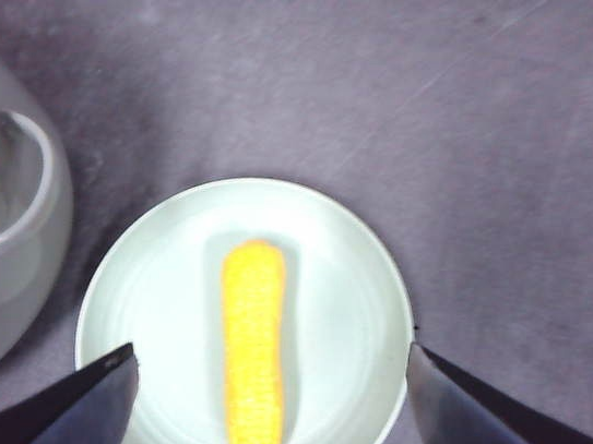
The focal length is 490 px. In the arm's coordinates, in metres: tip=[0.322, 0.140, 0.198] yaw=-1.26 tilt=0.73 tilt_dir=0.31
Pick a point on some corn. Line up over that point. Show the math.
Corn: at (253, 267)
Spot straight below the gripper: (269, 400)
Error right in the image ≈ -0.010 m
Error up in the image ≈ 0.075 m
Image right, in the arm's axes = (cos(yaw), sin(yaw)) = (cos(-1.26), sin(-1.26)) = (0.306, -0.952)
Image up, in the arm's axes = (-sin(yaw), cos(yaw)) = (0.952, 0.306)
Move = error right × image right + error up × image up = -0.010 × (0.306, -0.952) + 0.075 × (0.952, 0.306) = (0.068, 0.032) m
Goal = tip + move = (0.322, 0.140) + (0.068, 0.032) = (0.390, 0.172) m
Distance to move = √(0.068² + 0.032²) = 0.075 m
Lined up before the move (within 0.02 m)? 0.075 ≥ 0.02, so no
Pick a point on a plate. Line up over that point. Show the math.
Plate: at (153, 294)
Spot straight below the gripper: (269, 400)
Error right in the image ≈ -0.076 m
Error up in the image ≈ 0.068 m
Image right, in the arm's axes = (cos(yaw), sin(yaw)) = (cos(-1.26), sin(-1.26)) = (0.306, -0.952)
Image up, in the arm's axes = (-sin(yaw), cos(yaw)) = (0.952, 0.306)
Move = error right × image right + error up × image up = -0.076 × (0.306, -0.952) + 0.068 × (0.952, 0.306) = (0.041, 0.093) m
Goal = tip + move = (0.322, 0.140) + (0.041, 0.093) = (0.363, 0.233) m
Distance to move = √(0.041² + 0.093²) = 0.102 m
Lined up before the move (within 0.02 m)? 0.102 ≥ 0.02, so no
